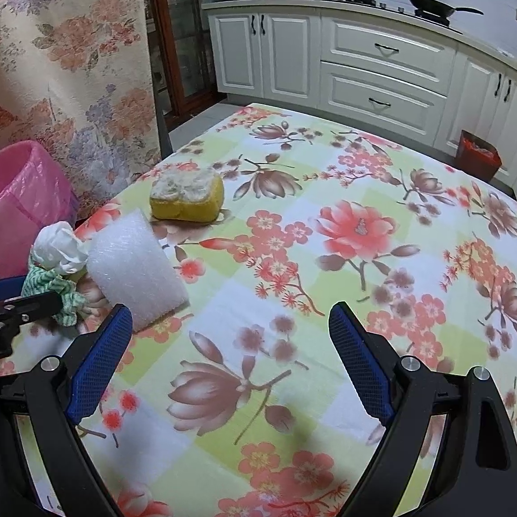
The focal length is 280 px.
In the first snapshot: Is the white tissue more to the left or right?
Left

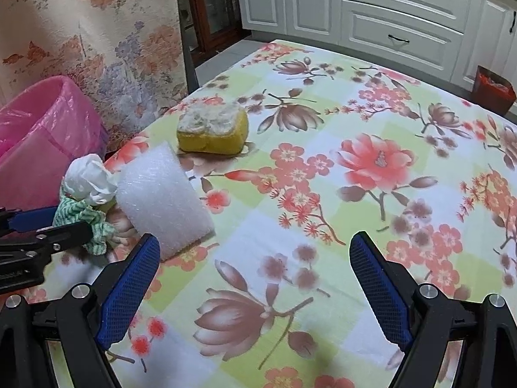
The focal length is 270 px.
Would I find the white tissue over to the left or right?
Left

